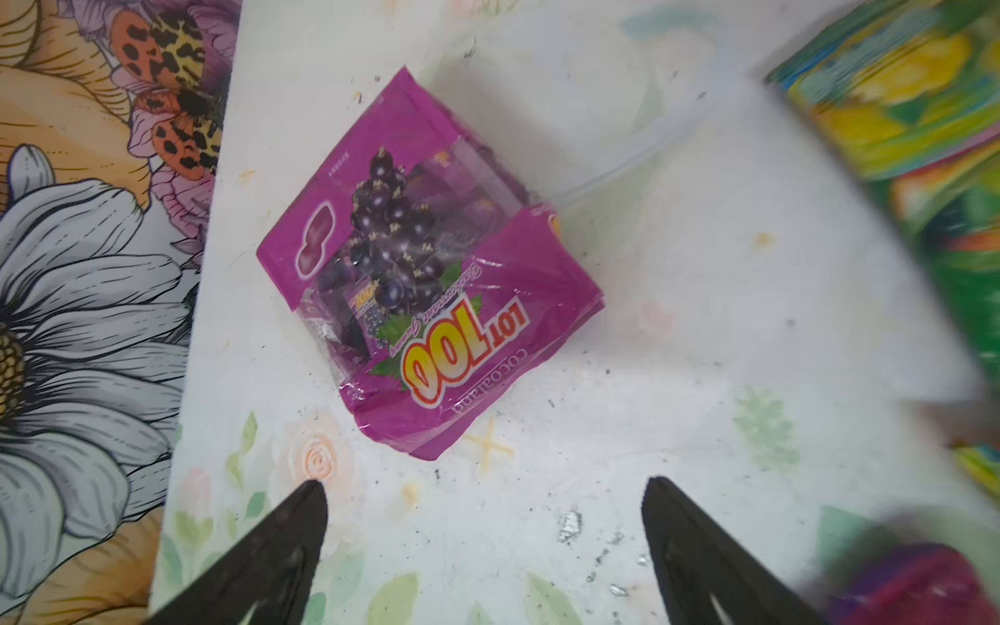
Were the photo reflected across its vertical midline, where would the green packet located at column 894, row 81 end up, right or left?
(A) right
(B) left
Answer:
B
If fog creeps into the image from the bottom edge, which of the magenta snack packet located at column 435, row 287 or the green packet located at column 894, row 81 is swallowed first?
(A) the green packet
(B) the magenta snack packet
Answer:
B
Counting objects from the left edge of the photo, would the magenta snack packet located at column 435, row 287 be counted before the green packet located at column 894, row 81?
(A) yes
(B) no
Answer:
A
